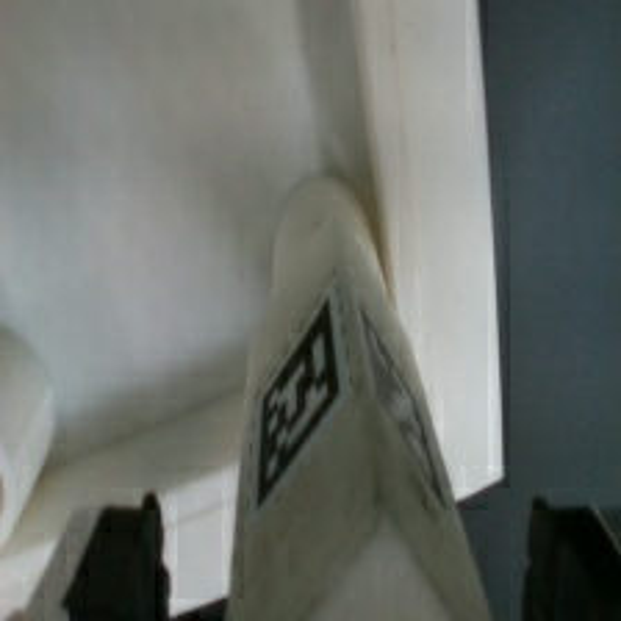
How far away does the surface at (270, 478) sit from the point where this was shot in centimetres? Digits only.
8.0

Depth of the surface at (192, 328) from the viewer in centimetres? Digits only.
15.2

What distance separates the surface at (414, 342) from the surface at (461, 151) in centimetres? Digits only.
3.3

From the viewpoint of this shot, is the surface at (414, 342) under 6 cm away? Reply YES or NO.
NO

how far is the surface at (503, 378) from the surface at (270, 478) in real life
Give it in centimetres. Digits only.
11.6

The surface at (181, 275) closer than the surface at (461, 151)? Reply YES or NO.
NO

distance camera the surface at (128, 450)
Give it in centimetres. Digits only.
15.7

